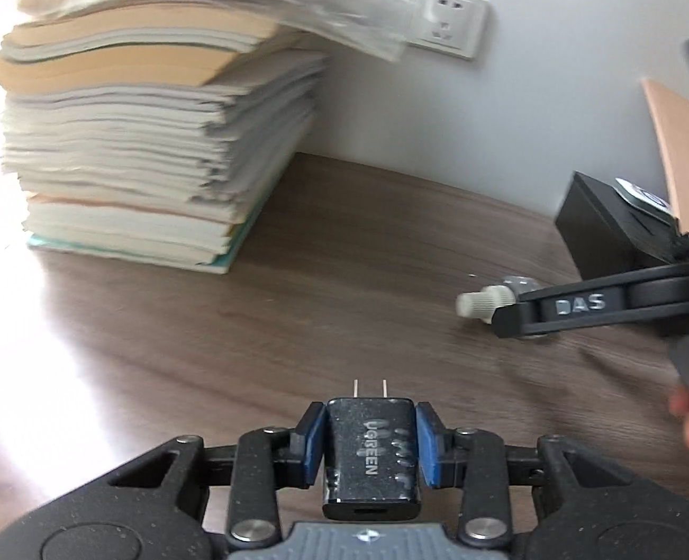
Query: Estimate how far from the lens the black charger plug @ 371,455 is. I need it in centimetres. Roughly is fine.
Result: 12 centimetres.
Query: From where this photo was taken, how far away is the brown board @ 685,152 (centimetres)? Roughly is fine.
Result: The camera is 30 centimetres from the brown board @ 685,152.
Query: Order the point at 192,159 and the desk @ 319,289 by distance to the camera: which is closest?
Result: Closer: the point at 192,159
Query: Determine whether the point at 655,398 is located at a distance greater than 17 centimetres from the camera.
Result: yes
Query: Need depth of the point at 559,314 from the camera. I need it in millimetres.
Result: Depth: 142 millimetres.
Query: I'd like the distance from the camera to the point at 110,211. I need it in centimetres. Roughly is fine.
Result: Estimated at 25 centimetres.
